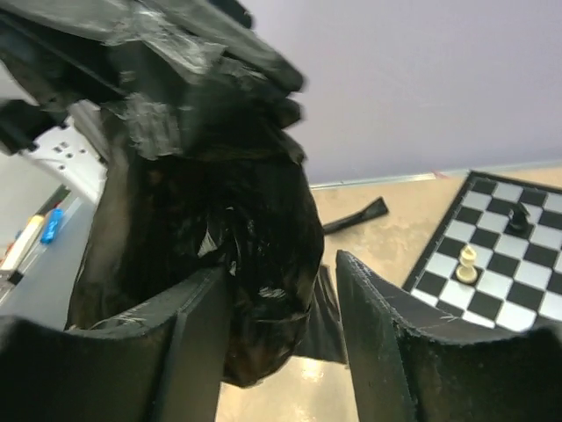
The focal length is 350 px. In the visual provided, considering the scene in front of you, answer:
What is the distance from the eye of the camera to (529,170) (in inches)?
23.80

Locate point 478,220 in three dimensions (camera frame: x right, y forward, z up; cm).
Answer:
(29.7, 53.6, -0.6)

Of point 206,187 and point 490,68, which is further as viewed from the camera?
point 490,68

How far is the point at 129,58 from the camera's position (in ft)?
0.30

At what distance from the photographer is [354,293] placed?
11.1 centimetres

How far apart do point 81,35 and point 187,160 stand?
4.8 cm

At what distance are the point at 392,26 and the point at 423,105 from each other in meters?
0.15

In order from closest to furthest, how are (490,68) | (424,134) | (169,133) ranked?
1. (169,133)
2. (490,68)
3. (424,134)

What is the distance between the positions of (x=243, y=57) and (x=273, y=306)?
8.6cm

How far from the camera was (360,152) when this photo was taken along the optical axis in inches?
27.85

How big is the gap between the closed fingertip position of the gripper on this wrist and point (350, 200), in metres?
0.55

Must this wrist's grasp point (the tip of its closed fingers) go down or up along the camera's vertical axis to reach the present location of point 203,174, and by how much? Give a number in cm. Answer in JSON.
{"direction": "up", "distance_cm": 3.1}

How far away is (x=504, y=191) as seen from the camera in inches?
22.01

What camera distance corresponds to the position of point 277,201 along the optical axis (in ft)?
0.37

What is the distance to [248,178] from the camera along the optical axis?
0.11 metres

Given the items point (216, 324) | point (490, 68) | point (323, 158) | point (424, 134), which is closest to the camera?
point (216, 324)

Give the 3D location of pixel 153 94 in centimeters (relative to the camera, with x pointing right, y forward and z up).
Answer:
(-3.5, 8.8, 3.1)

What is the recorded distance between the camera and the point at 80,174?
0.46 metres

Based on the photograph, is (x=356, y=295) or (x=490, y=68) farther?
(x=490, y=68)

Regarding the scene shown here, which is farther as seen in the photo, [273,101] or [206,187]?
[206,187]

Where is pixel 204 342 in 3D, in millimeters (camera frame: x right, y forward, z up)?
(-23, 96, -35)

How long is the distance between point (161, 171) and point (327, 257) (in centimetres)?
50.9

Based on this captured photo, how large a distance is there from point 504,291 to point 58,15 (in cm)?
52.1

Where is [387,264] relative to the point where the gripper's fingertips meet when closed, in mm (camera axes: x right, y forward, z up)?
(161, 404, -59)

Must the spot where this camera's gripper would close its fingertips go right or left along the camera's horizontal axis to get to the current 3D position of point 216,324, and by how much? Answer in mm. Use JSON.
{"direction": "left", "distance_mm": 22}

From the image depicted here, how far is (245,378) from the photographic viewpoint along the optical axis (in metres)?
0.15

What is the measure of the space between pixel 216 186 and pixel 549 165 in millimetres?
698
